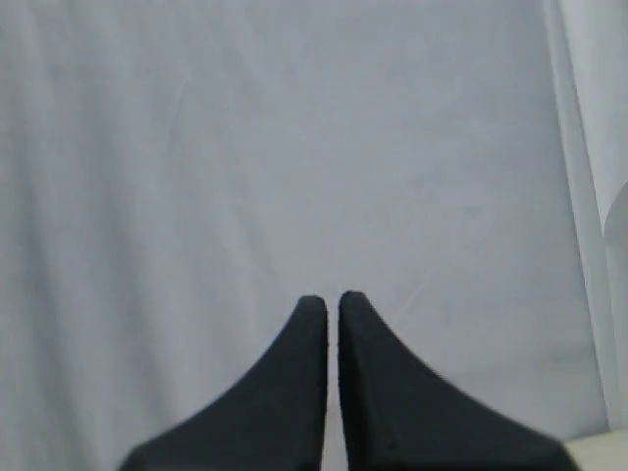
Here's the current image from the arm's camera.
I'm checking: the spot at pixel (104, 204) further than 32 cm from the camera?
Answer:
Yes
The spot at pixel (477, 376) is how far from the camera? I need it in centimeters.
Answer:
Maybe 68.1 cm.
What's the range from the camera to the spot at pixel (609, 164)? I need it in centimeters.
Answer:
Close to 60.0 cm.
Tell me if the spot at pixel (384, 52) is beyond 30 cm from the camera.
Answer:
Yes
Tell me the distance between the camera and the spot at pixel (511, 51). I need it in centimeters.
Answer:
Estimated at 65.7 cm.
